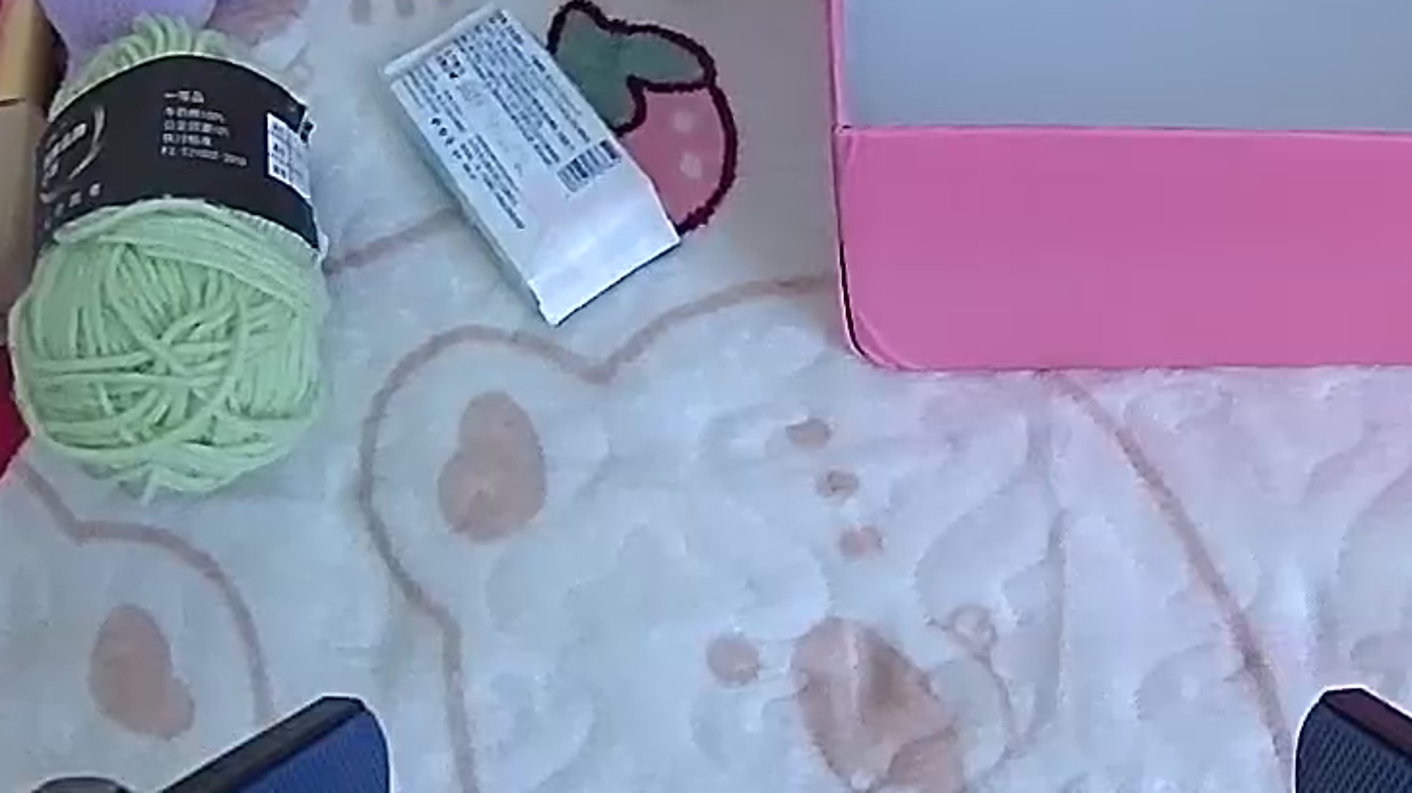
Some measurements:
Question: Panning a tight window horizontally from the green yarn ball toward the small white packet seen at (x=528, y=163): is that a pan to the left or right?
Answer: right

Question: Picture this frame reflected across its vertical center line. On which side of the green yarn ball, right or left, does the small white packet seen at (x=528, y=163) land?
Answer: left

